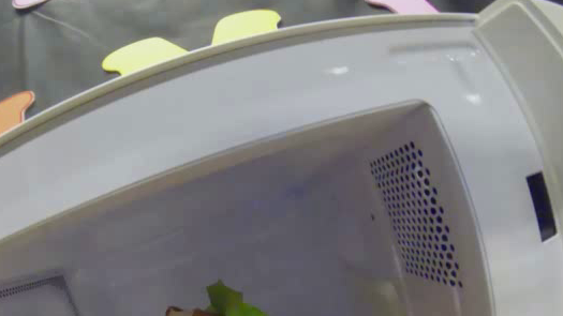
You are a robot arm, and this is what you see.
i need the depth for the point at (124, 80)
Give it in centimetres. Answer in JSON.
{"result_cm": 8.2}
How far into the scene is the point at (391, 152), counting from the camera? Give it in centimetres. Answer in JSON.
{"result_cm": 13.6}
Report the depth value at the point at (5, 165). Give it in centimetres. Answer in JSON.
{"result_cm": 7.4}
If I'm looking through this camera, how far away is the point at (452, 134)? Give it in centimetres. Answer in JSON.
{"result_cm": 9.5}
What's the depth to the point at (198, 159)? Give it in centimetres. Answer in JSON.
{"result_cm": 8.2}
Can you tell how far the point at (487, 136) is from the camera? Give it in centimetres. Answer in JSON.
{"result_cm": 9.7}
What's the camera depth reading for the point at (147, 147)? Give it in centimetres. Answer in JSON.
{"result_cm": 8.0}
The point at (5, 165) and the point at (147, 147): distance? Give it in centimetres. Answer in JSON.
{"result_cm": 4.4}
